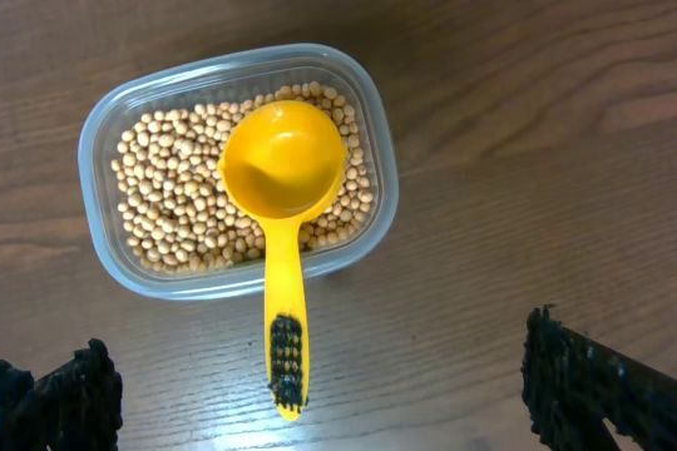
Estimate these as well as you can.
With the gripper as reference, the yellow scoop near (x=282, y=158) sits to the left.
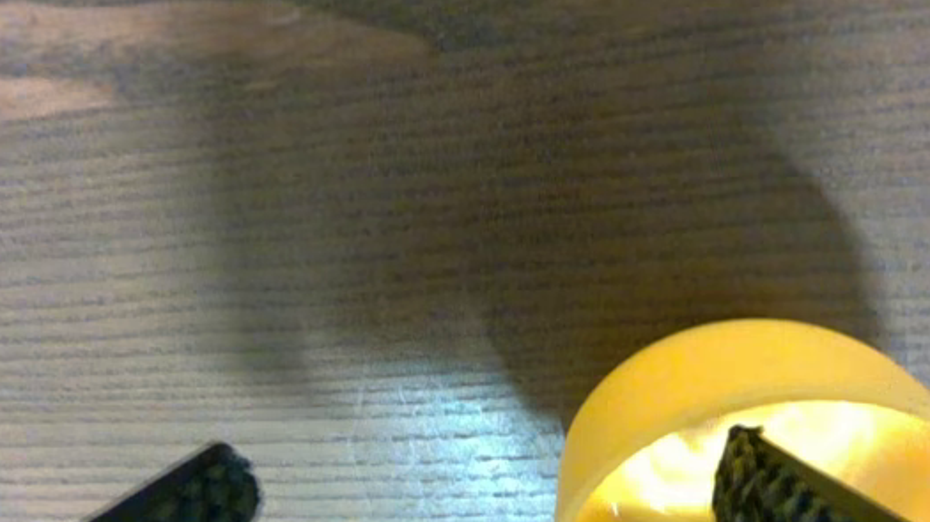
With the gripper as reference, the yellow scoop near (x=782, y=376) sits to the right.
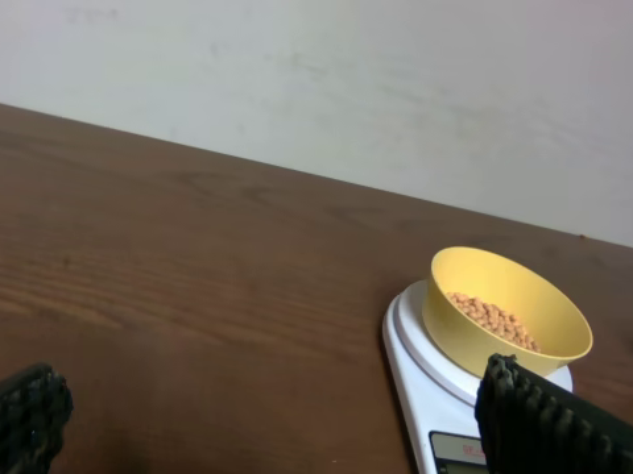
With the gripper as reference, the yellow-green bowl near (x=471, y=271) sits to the right.
